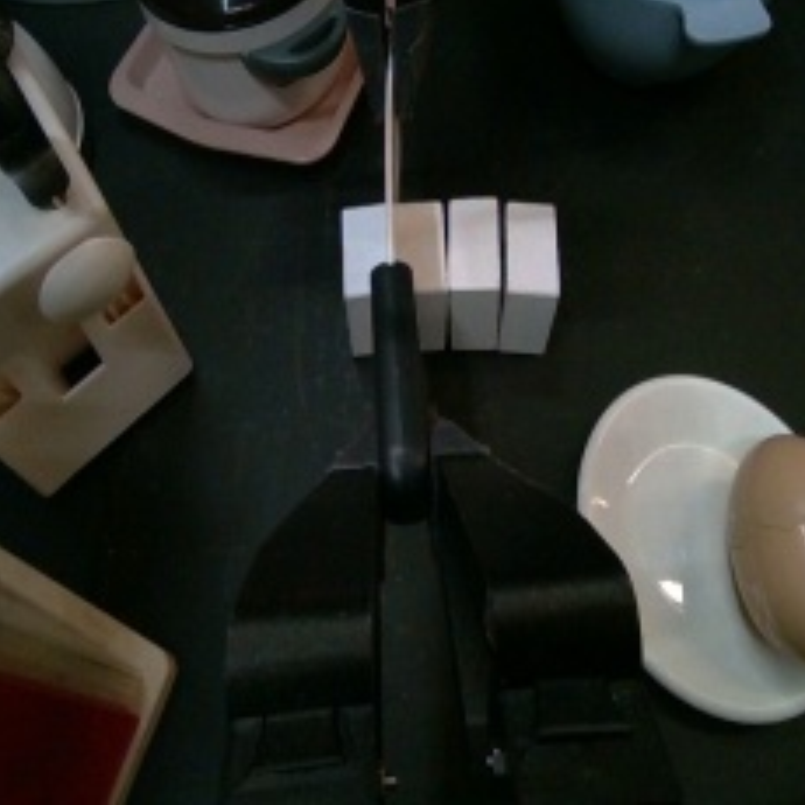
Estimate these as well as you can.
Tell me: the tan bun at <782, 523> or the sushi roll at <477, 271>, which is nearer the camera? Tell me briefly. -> Closer: the tan bun
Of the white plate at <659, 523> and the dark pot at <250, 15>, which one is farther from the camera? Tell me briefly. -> Probably the dark pot.
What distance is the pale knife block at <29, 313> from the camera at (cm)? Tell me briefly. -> Approximately 14.8 cm.
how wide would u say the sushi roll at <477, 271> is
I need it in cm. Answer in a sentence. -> I'd put it at 1.8 cm.
